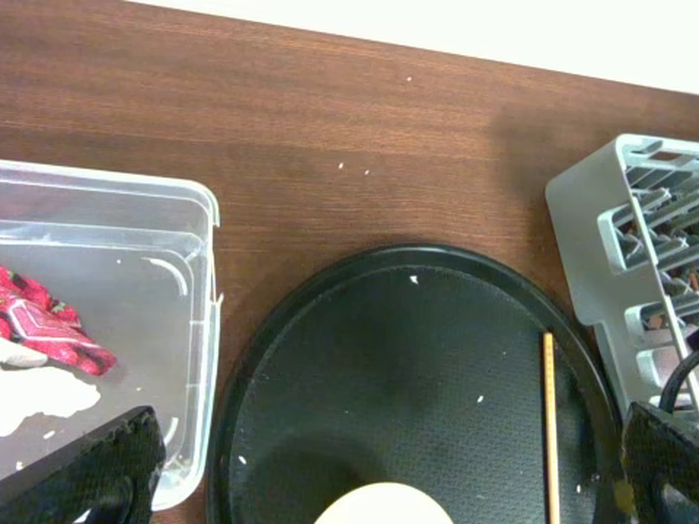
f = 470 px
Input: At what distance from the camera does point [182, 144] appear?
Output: That's 43.4 centimeters.
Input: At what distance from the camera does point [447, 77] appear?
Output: That's 54.8 centimeters.
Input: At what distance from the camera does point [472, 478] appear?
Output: That's 38.8 centimeters.
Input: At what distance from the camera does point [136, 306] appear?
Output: That's 37.4 centimeters.
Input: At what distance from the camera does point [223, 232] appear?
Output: That's 41.5 centimeters.
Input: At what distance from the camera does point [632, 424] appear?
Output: That's 8.7 centimeters.
